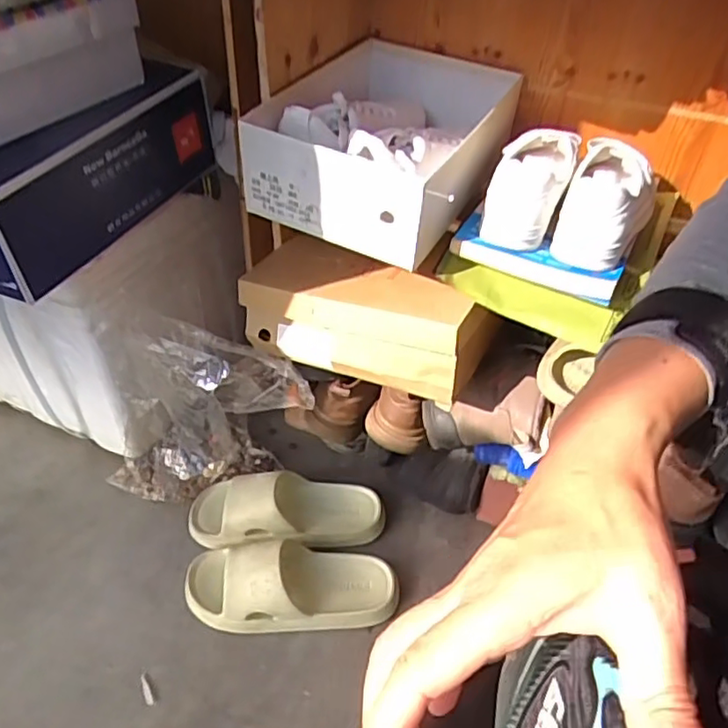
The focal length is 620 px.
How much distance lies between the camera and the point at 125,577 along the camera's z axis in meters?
0.77

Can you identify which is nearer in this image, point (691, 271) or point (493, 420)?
point (691, 271)

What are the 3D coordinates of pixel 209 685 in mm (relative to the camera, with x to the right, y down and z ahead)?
(-171, 357, 684)

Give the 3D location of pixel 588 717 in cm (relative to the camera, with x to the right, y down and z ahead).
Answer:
(8.3, 13.1, 22.8)

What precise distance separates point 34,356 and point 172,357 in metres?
0.20

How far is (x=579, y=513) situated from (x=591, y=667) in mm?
65

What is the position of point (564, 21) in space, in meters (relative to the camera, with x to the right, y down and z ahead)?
(0.231, -0.395, 0.711)

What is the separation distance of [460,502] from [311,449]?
237mm

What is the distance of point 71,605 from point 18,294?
0.39 metres

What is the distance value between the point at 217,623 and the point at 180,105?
1.887 ft

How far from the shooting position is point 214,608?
0.71m

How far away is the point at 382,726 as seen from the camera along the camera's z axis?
20.7 centimetres

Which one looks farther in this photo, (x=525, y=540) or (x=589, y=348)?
(x=589, y=348)

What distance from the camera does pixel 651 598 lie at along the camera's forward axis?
204mm

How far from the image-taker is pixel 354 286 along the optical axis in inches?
26.28

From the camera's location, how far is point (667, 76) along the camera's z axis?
0.66m

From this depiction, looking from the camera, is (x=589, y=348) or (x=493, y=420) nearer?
(x=589, y=348)

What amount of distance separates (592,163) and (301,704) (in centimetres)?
64.7

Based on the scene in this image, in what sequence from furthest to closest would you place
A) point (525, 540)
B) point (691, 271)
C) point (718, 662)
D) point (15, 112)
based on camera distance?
point (15, 112), point (691, 271), point (718, 662), point (525, 540)

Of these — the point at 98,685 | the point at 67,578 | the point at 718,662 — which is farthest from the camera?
the point at 67,578

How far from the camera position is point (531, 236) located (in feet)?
1.93

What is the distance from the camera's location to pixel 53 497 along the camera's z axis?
2.756 ft

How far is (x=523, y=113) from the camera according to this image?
0.76 meters
